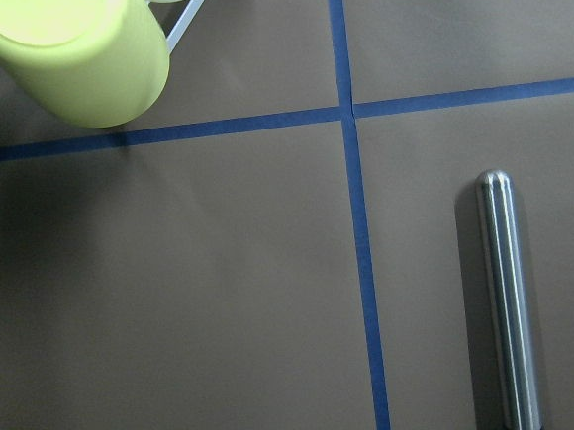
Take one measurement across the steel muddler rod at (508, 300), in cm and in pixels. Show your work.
True size ≈ 2.3 cm
Edge pixels: (491, 303), (527, 298)
Size in the image = √((527 - 491)² + (303 - 298)²) = 36 px
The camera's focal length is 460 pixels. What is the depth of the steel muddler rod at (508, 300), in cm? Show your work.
Depth = focal length × true size / size in the image = 460 × 2.3 / 36 = 29.4 cm
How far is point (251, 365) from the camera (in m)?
0.327
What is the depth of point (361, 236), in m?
0.321
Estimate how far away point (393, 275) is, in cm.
32.2
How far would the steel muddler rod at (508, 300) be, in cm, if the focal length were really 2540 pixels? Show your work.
Depth = focal length × true size / size in the image = 2540 × 2.3 / 36 = 162.3 cm
